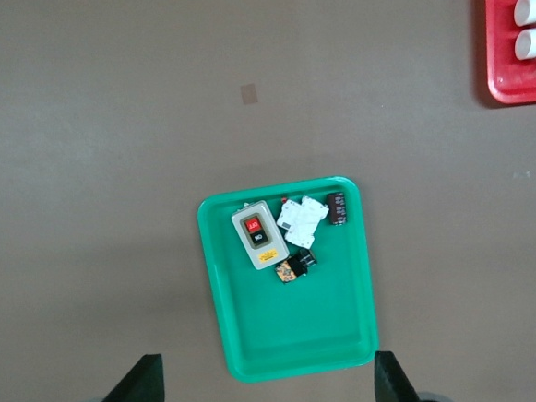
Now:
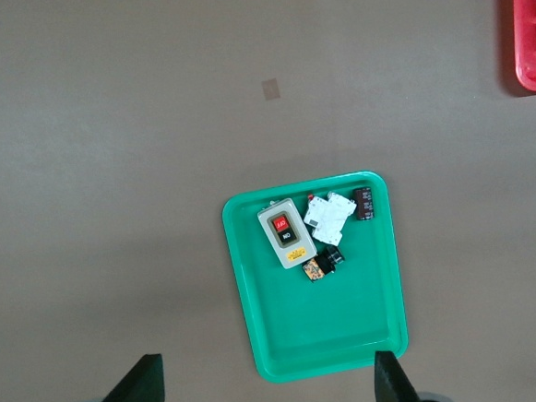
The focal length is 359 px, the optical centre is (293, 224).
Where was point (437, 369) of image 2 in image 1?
[408, 375]
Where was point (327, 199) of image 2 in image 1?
[301, 203]
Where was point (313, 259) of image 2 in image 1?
[285, 261]
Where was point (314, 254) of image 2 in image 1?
[285, 256]
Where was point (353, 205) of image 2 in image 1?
[326, 209]
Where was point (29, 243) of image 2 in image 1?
[8, 237]
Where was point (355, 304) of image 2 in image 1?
[327, 308]
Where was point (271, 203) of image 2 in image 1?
[245, 205]
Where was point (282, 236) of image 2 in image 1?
[254, 237]
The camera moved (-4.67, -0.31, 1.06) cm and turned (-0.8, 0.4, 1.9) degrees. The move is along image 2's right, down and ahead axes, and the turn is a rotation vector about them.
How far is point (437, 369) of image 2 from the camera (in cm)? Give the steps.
Match in image 1: (408, 375)
Lens distortion: small
Corrected for the turn = (408, 375) rotated by (0.8, -0.4, -1.9) degrees = (409, 365)
Shift in x = 409 − 437 = -28 px
Pixels from centre = 409 − 293 = 116 px
Depth = (focal length × move right − pixels from centre × move ahead) ÷ shift = (359 × (-4.67) − 116 × 1.06) ÷ (-28) = (-1676.53 − 122.96) ÷ (-28) = -1799.49 ÷ (-28) = 64.3 cm
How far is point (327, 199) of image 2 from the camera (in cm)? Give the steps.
Match in image 1: (301, 203)
Lens distortion: small
Corrected for the turn = (301, 203) rotated by (0.8, -0.4, -1.9) degrees = (298, 198)
Shift in x = 298 − 327 = -29 px
Pixels from centre = 298 − 293 = 5 px
Depth = (focal length × move right − pixels from centre × move ahead) ÷ shift = (359 × (-4.67) − 5 × 1.06) ÷ (-29) = (-1676.53 − 5.3) ÷ (-29) = -1681.83 ÷ (-29) = 58.0 cm
